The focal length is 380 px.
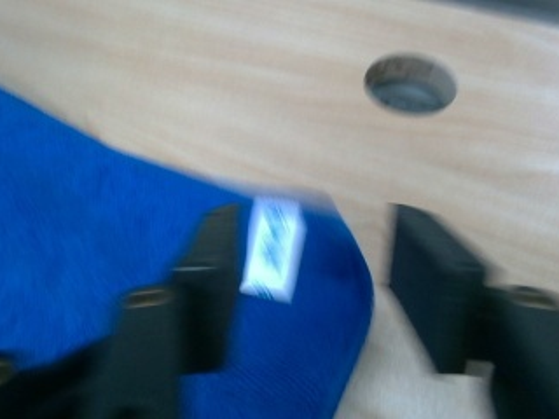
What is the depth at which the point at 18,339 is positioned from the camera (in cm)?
13.1

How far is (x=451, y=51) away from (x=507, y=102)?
0.047m

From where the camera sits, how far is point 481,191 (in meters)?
0.169

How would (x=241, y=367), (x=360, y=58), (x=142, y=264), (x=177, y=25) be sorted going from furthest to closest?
(x=177, y=25) > (x=360, y=58) > (x=142, y=264) > (x=241, y=367)

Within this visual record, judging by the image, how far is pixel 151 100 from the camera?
21.1 cm

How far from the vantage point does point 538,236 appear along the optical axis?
15.6cm

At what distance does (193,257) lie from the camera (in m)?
0.074

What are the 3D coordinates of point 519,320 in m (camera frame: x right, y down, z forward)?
(0.039, 0.018, 0.061)

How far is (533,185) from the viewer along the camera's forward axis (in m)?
0.169

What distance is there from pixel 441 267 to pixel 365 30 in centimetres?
20.6

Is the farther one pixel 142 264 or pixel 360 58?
pixel 360 58

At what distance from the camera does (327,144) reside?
0.188 meters

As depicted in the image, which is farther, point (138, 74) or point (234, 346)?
point (138, 74)

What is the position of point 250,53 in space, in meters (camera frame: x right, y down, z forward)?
(-0.017, -0.094, 0.228)

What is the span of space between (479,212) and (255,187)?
0.099 m

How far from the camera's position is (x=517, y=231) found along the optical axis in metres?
0.158

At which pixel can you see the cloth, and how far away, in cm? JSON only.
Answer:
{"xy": [44, 191], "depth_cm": 17.9}

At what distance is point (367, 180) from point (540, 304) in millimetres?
114
